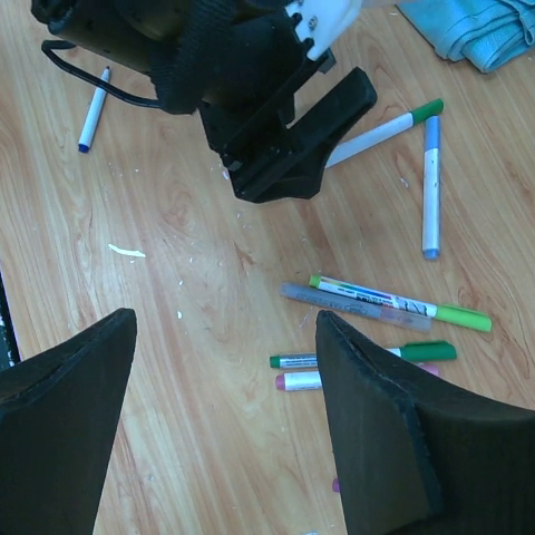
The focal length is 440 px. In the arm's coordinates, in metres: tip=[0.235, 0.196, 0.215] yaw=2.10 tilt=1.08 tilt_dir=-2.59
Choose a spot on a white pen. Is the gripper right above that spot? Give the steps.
White pen: at (430, 190)
Going straight down, the gripper lands at: (244, 343)
Error right in the image ≈ 0.153 m
Error up in the image ≈ 0.123 m
Image right, in the arm's axes = (cos(yaw), sin(yaw)) = (cos(2.10), sin(2.10)) = (-0.505, 0.863)
Image up, in the arm's axes = (-sin(yaw), cos(yaw)) = (-0.863, -0.505)
Move = error right * image right + error up * image up = 0.153 * (-0.505, 0.863) + 0.123 * (-0.863, -0.505) = (-0.183, 0.070) m
Goal = tip + move = (0.235, 0.196) + (-0.183, 0.070) = (0.052, 0.266) m
Distance to move = sqrt((-0.183)^2 + 0.070^2) = 0.196 m
Lined up (within 0.02 m)? 0.196 >= 0.02, so no
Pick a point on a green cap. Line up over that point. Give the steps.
Green cap: at (455, 314)
Going straight down, the gripper lands at: (244, 343)
Error right in the image ≈ 0.164 m
Error up in the image ≈ 0.021 m
Image right, in the arm's axes = (cos(yaw), sin(yaw)) = (cos(2.10), sin(2.10)) = (-0.505, 0.863)
Image up, in the arm's axes = (-sin(yaw), cos(yaw)) = (-0.863, -0.505)
Move = error right * image right + error up * image up = 0.164 * (-0.505, 0.863) + 0.021 * (-0.863, -0.505) = (-0.101, 0.131) m
Goal = tip + move = (0.235, 0.196) + (-0.101, 0.131) = (0.134, 0.327) m
Distance to move = sqrt((-0.101)^2 + 0.131^2) = 0.165 m
Already lined up (within 0.02 m)? 0.165 >= 0.02, so no
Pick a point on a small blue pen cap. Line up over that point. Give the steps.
Small blue pen cap: at (433, 123)
Going straight down, the gripper lands at: (244, 343)
Error right in the image ≈ 0.160 m
Error up in the image ≈ 0.183 m
Image right, in the arm's axes = (cos(yaw), sin(yaw)) = (cos(2.10), sin(2.10)) = (-0.505, 0.863)
Image up, in the arm's axes = (-sin(yaw), cos(yaw)) = (-0.863, -0.505)
Move = error right * image right + error up * image up = 0.160 * (-0.505, 0.863) + 0.183 * (-0.863, -0.505) = (-0.239, 0.046) m
Goal = tip + move = (0.235, 0.196) + (-0.239, 0.046) = (-0.004, 0.242) m
Distance to move = sqrt((-0.239)^2 + 0.046^2) = 0.243 m
Already lined up (within 0.02 m)? 0.243 >= 0.02, so no
